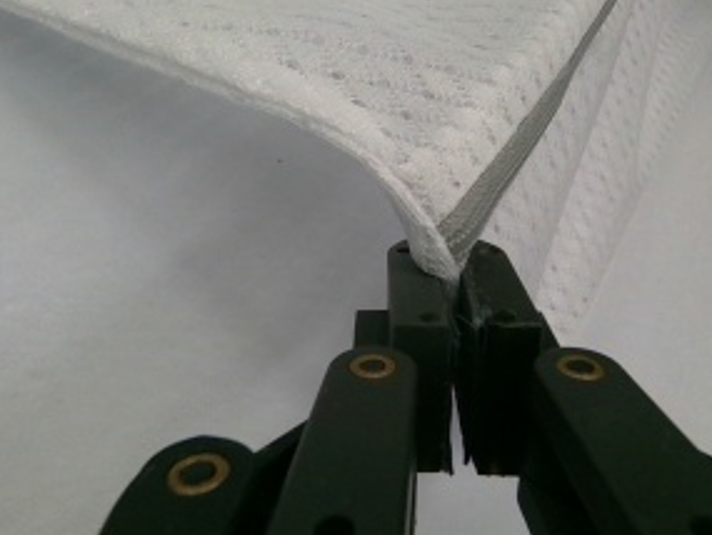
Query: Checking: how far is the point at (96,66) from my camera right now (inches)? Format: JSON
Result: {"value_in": 5.2}
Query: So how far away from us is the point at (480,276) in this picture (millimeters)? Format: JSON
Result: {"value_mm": 91}
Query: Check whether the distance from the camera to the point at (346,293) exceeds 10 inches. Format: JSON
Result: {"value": false}
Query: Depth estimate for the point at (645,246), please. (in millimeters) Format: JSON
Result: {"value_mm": 185}
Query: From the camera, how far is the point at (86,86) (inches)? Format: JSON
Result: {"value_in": 5.1}
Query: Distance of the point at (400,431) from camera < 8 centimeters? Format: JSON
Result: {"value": true}
